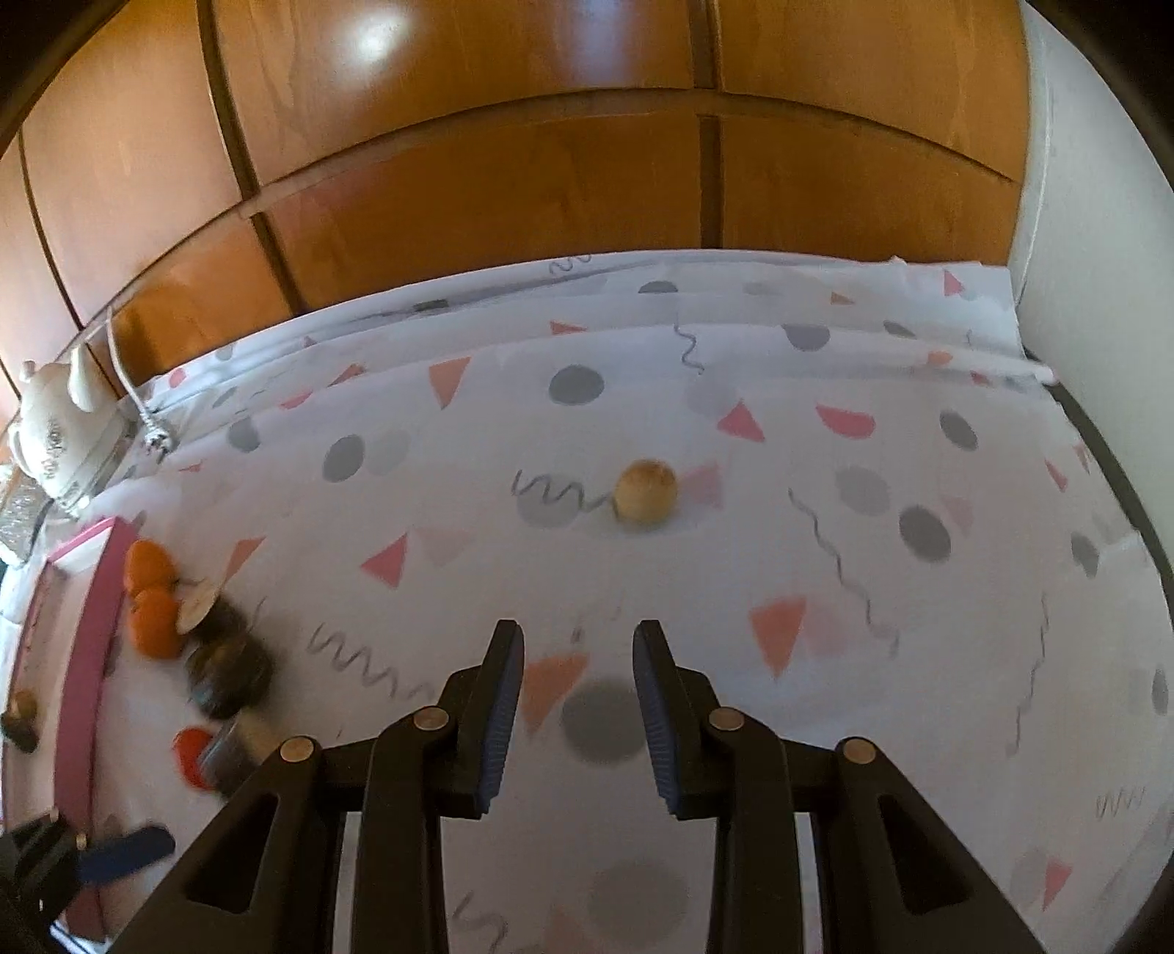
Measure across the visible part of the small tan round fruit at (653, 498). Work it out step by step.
Actual span ≈ 2.6 cm
Opposite edges: (617, 480), (675, 509)
Span in the image = √((675 - 617)² + (509 - 480)²) = 65 px
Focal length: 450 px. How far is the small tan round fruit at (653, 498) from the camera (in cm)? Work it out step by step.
Distance = focal length · actual span / span in the image = 450 · 2.6 / 65 = 18.0 cm
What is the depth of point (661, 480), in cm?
18.0
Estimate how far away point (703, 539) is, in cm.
18.1
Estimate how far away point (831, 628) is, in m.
0.148
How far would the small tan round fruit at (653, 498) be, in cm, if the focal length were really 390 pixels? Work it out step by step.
Distance = focal length · actual span / span in the image = 390 · 2.6 / 65 = 15.6 cm
